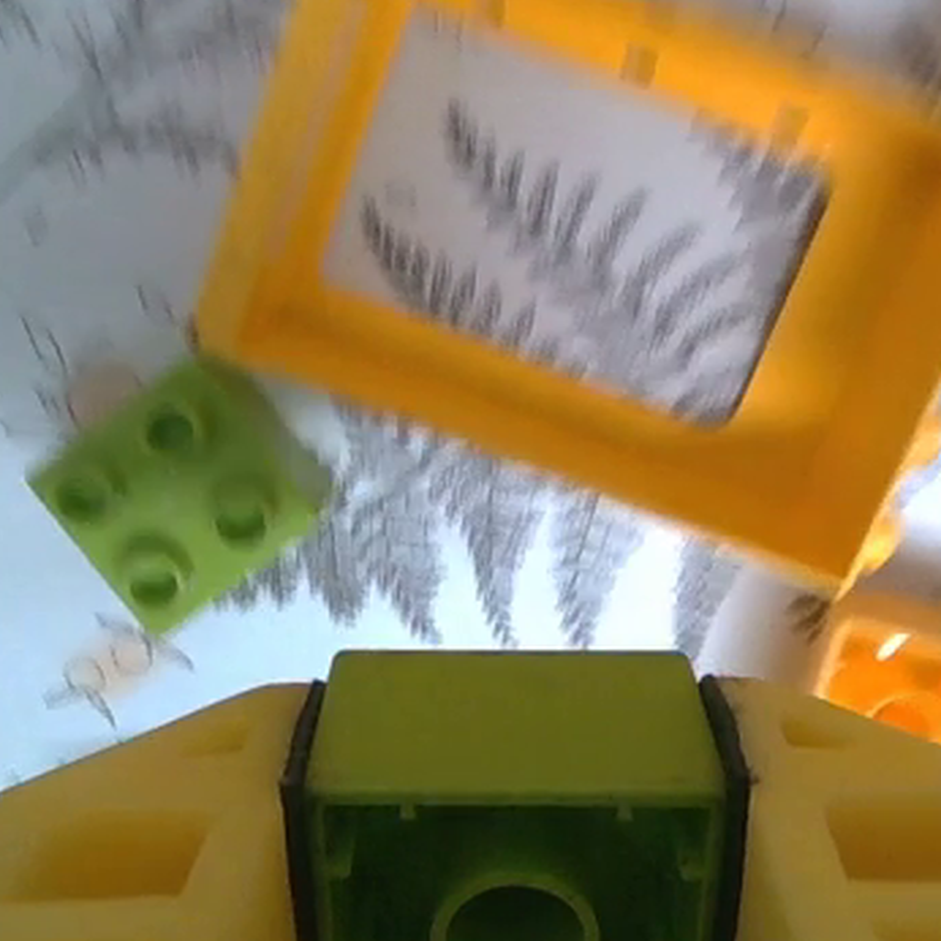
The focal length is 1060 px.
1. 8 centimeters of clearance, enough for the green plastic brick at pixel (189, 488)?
Yep
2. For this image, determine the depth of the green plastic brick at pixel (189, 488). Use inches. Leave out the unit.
6.0
